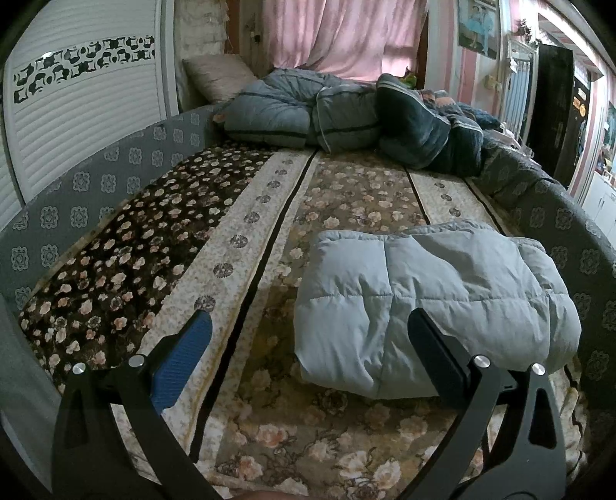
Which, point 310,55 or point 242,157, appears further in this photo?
point 310,55

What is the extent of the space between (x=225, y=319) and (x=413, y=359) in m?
0.289

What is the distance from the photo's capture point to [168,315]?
1.177 ft

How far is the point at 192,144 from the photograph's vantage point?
2.977ft

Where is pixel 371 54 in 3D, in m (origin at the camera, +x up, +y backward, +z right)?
(1.375, -1.224, 0.451)

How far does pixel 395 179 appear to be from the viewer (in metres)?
0.748

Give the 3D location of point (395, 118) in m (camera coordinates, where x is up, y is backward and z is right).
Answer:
(0.505, -0.781, 0.340)

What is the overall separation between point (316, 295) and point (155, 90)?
127.6 centimetres

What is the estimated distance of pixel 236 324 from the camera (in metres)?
0.358

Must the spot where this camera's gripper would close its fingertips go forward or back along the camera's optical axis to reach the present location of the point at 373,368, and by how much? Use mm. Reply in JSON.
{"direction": "forward", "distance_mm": 89}

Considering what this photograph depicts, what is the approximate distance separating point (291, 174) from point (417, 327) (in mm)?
734

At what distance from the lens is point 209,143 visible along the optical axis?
100.6 cm

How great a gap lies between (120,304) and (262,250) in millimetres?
336

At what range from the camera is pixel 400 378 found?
0.215m

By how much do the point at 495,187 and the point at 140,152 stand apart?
132.6 centimetres

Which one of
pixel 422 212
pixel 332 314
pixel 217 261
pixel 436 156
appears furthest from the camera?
pixel 436 156

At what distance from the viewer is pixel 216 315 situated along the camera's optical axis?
1.210 ft

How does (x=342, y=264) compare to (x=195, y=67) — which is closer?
(x=342, y=264)

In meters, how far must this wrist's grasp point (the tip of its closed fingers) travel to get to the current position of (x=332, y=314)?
0.118

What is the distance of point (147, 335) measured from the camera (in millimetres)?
321

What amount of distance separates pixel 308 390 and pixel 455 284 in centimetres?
23.2

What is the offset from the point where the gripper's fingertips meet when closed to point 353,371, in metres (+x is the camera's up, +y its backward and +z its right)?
(-0.090, -0.083, 0.046)

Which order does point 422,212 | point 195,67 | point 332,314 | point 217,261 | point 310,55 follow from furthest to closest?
point 310,55
point 195,67
point 422,212
point 217,261
point 332,314

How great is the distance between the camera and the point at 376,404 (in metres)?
0.251

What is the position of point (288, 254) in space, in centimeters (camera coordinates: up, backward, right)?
(-1.4, -48.6, -4.0)

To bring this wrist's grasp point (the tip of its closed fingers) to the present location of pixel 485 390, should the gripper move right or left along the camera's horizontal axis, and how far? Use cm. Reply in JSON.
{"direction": "right", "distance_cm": 5.6}

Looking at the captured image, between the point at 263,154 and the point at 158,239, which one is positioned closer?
the point at 158,239
